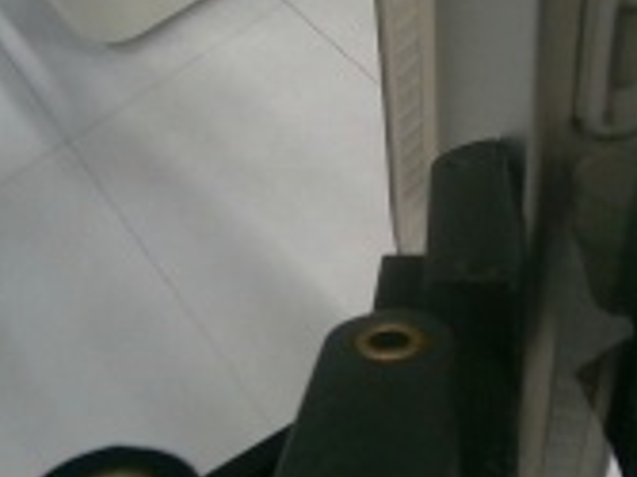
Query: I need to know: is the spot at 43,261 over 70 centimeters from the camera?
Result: No
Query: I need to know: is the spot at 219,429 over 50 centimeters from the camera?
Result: No
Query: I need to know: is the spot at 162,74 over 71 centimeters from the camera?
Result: No
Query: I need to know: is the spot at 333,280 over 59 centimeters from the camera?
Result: No
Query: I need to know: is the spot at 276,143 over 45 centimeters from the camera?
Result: No
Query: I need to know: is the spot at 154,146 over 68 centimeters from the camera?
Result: No
